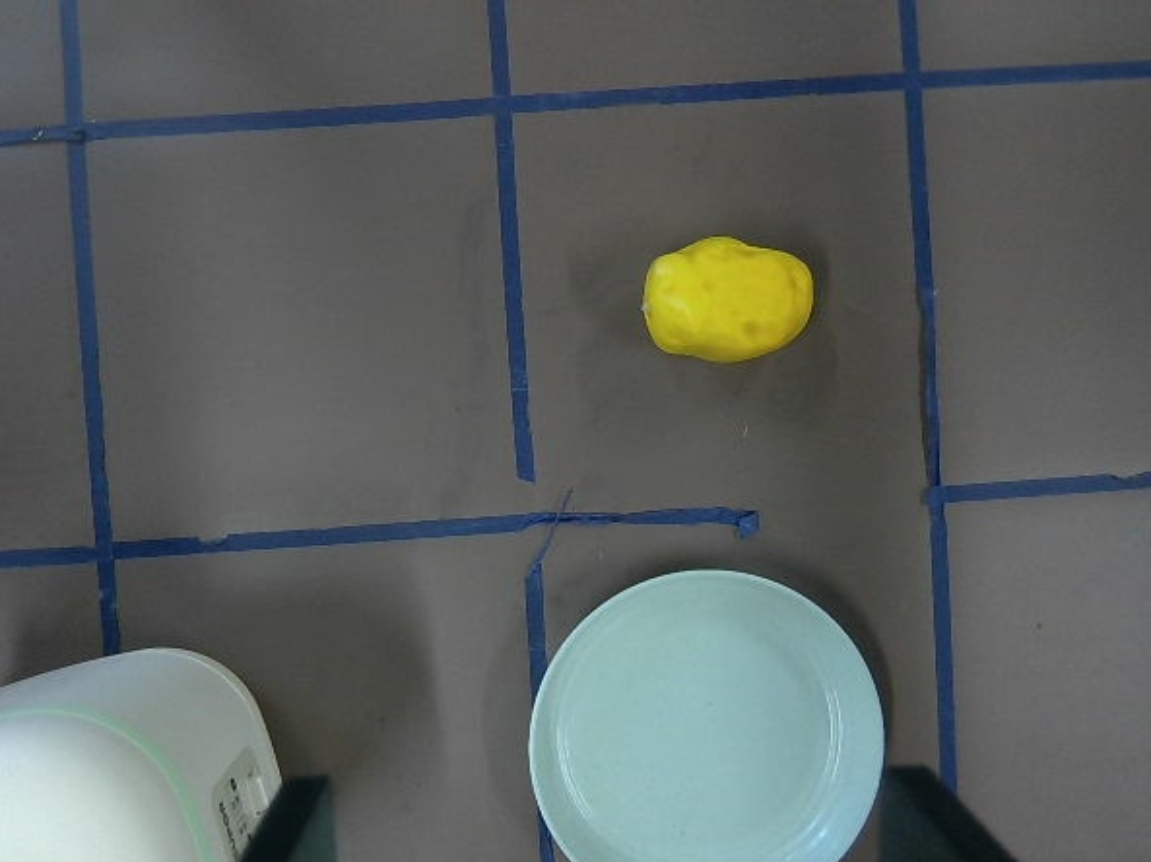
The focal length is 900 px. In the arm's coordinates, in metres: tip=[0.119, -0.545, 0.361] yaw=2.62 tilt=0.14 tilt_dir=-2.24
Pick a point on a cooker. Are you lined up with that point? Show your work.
Cooker: at (72, 796)
Spot straight below the gripper: (545, 584)
Offset right in the image: about -0.187 m
Offset up in the image: about -0.059 m
Image right, in the arm's axes = (cos(yaw), sin(yaw)) = (cos(2.62), sin(2.62)) = (-0.867, 0.498)
Image up, in the arm's axes = (-sin(yaw), cos(yaw)) = (-0.498, -0.867)
Move = offset right * image right + offset up * image up = -0.187 * (-0.867, 0.498) + (-0.059) * (-0.498, -0.867) = (0.192, -0.042) m
New position = tip + move = (0.119, -0.545) + (0.192, -0.042) = (0.311, -0.587) m
Distance to move = sqrt(0.192^2 + (-0.042)^2) = 0.197 m
Lined up (within 0.02 m)? 0.197 >= 0.02, so no
